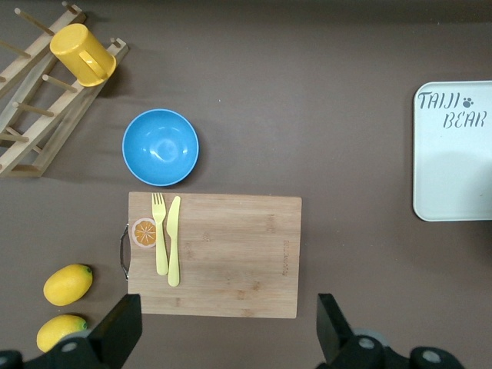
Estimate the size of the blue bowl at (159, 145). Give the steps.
Physical size ≈ 13.5 cm
Edge pixels: (160, 109), (160, 185)
Size in the image = 185 - 109 = 76 px
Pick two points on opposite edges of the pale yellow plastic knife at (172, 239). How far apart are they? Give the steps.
Physical size ≈ 16.7 cm
Edge pixels: (172, 286), (173, 200)
Size in the image = √((173 - 172)² + (286 - 200)²) = 86 px
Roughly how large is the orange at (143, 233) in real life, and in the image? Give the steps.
Physical size ≈ 5.5 cm
Edge pixels: (143, 218), (143, 247)
Size in the image = 247 - 218 = 29 px
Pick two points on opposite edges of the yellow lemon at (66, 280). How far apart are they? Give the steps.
Physical size ≈ 6.3 cm
Edge pixels: (60, 270), (77, 299)
Size in the image = √((77 - 60)² + (299 - 270)²) = 34 px
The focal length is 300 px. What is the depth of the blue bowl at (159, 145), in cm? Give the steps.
Distance = focal length × physical size / size in the image = 300 × 13.5 / 76 = 53.3 cm
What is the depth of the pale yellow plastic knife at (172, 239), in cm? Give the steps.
Distance = focal length × physical size / size in the image = 300 × 16.7 / 86 = 58.3 cm
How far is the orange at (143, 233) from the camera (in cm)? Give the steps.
Distance = focal length × physical size / size in the image = 300 × 5.5 / 29 = 56.9 cm
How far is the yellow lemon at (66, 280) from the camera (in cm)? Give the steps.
Distance = focal length × physical size / size in the image = 300 × 6.3 / 34 = 55.6 cm
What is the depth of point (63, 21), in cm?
53.8
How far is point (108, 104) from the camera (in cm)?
57.3
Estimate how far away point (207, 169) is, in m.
0.579
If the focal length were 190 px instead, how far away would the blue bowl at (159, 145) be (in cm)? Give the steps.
Distance = focal length × physical size / size in the image = 190 × 13.5 / 76 = 33.8 cm
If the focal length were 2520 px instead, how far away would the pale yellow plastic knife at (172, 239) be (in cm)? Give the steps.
Distance = focal length × physical size / size in the image = 2520 × 16.7 / 86 = 489.3 cm
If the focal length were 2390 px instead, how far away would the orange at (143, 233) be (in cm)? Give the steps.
Distance = focal length × physical size / size in the image = 2390 × 5.5 / 29 = 453.3 cm
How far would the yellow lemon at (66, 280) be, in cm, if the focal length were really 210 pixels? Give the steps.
Distance = focal length × physical size / size in the image = 210 × 6.3 / 34 = 38.9 cm
